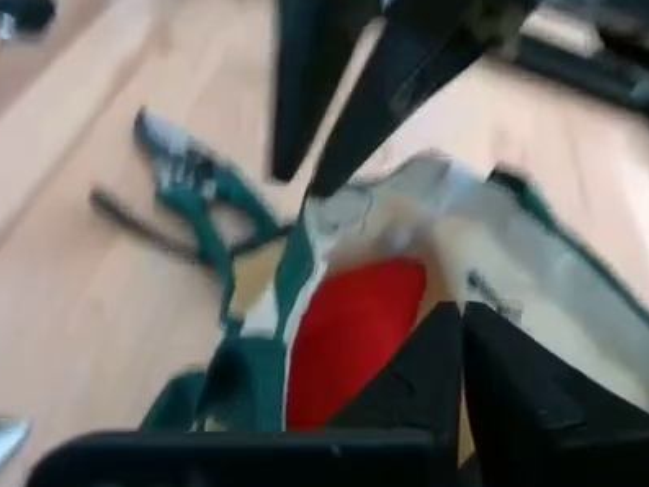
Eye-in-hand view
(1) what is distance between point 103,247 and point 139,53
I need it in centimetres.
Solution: 18.5 cm
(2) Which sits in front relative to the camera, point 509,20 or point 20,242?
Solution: point 509,20
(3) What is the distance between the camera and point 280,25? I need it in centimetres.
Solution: 15.3 cm
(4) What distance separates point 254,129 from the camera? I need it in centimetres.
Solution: 39.5 cm
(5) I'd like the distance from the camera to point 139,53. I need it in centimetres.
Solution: 42.1 cm
